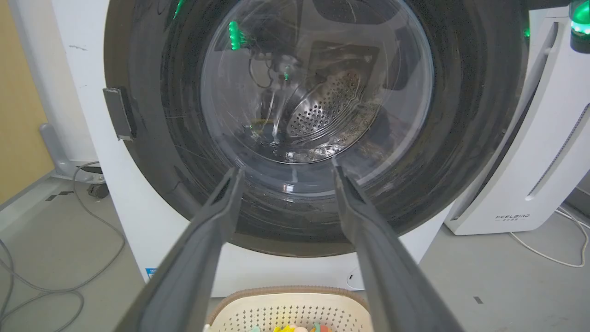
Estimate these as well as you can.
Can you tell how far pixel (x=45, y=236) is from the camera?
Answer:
64.7 cm
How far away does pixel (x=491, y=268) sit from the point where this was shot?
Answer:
66.4 cm
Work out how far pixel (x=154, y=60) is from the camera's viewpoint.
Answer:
24.6 cm
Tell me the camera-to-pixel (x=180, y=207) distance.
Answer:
32.7 cm
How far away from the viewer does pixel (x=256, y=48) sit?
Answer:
30.0 cm
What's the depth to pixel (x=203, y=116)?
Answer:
31.3 cm
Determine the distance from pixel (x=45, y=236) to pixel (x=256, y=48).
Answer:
87.4 cm
